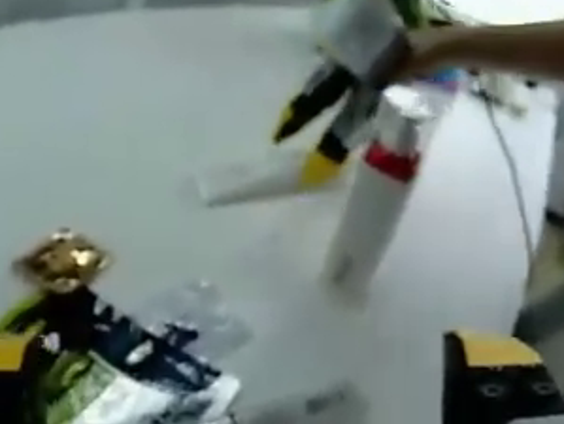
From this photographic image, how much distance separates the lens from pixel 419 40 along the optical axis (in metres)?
0.329

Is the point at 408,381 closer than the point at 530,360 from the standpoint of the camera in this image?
No

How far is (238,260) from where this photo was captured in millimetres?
331

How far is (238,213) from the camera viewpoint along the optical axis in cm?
38.1

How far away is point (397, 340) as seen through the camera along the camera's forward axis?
296 mm

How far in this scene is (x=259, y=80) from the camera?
0.689 m

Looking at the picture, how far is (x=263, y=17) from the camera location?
3.982 feet

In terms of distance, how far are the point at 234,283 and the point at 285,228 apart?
88 millimetres

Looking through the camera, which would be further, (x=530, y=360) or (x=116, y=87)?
(x=116, y=87)

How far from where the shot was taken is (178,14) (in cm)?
106.7

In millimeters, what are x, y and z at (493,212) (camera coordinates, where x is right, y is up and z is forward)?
(285, -7, 487)

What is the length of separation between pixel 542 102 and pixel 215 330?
143.3 centimetres

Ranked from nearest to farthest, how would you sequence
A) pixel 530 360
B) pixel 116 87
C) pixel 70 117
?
pixel 530 360, pixel 70 117, pixel 116 87

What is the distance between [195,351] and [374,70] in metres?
0.263

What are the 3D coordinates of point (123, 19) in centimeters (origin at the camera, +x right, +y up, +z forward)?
(-41.7, 51.3, 92.2)

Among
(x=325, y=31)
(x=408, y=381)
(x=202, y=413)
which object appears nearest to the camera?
(x=202, y=413)

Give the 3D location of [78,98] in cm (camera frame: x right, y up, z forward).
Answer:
(-29.0, 15.9, 50.3)

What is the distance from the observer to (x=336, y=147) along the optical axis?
371mm

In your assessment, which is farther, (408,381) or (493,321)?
(493,321)

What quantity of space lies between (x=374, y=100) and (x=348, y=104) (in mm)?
27

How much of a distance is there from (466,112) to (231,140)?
610 mm

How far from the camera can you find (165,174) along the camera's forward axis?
0.405 metres

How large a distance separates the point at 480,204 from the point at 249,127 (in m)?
0.332
